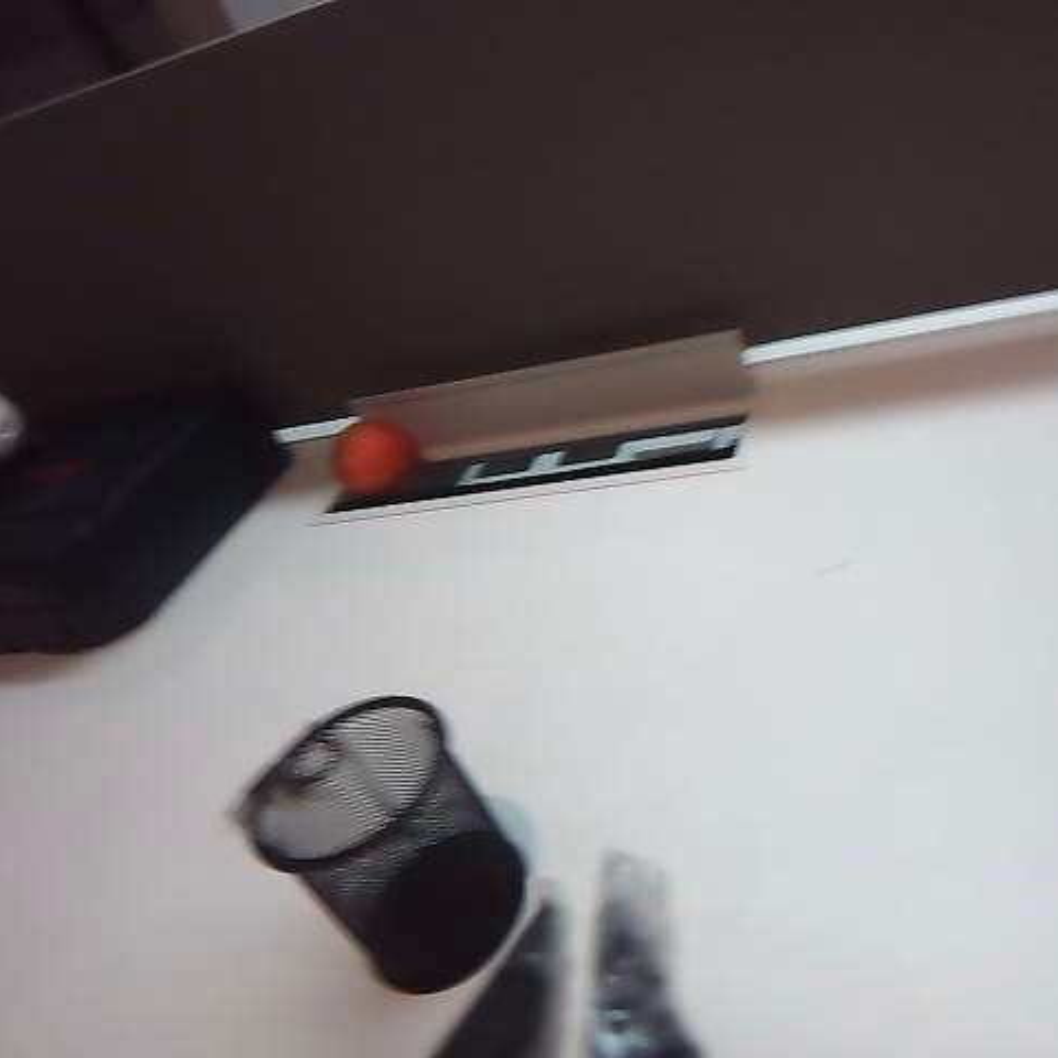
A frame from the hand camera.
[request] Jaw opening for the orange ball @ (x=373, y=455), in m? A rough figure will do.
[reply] Around 0.07 m.
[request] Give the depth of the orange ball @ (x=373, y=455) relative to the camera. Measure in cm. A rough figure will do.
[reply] Around 84 cm.
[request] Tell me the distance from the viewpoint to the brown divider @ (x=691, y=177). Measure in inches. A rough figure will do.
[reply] Around 28 in.
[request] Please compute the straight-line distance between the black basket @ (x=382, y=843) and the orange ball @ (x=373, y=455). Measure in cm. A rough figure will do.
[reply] Around 50 cm.
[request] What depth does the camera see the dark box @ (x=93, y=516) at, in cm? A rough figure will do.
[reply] Around 77 cm.
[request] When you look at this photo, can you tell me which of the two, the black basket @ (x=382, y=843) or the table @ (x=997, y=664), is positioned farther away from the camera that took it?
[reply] The table.
